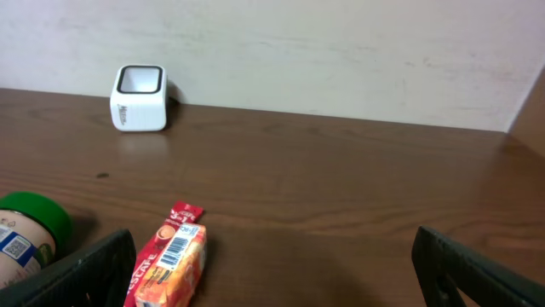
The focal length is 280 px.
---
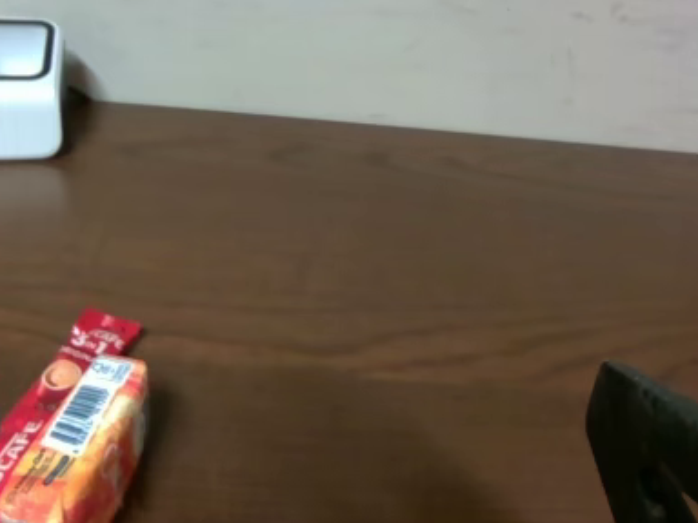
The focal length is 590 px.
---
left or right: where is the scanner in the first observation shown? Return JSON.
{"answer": "left"}

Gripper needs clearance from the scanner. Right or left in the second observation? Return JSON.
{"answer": "right"}

